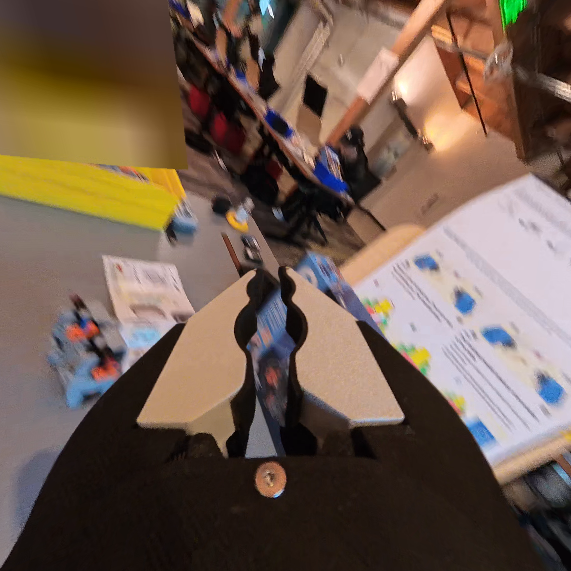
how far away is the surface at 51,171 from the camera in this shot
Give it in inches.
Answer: 15.9 inches, roughly.
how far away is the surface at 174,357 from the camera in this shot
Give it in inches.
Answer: 3.1 inches, roughly.
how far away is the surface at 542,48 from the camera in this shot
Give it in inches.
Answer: 145.1 inches, roughly.
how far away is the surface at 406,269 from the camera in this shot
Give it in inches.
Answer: 16.8 inches, roughly.
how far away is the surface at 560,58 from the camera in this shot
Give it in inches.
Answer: 155.1 inches, roughly.
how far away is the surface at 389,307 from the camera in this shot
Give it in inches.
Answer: 16.7 inches, roughly.
